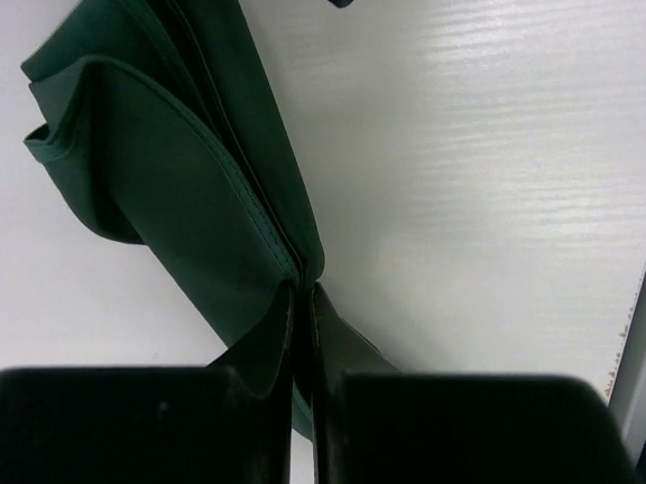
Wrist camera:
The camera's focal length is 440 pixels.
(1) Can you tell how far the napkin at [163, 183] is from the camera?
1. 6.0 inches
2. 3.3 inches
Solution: 1
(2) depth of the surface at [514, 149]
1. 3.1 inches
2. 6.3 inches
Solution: 2
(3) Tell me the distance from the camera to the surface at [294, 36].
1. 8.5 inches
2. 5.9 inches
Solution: 2
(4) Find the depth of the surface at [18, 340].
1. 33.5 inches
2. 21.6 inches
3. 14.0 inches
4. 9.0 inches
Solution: 4
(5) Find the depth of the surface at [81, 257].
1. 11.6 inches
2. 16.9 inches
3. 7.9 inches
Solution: 3
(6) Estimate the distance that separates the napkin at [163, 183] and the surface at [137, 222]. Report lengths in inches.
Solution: 0.9 inches
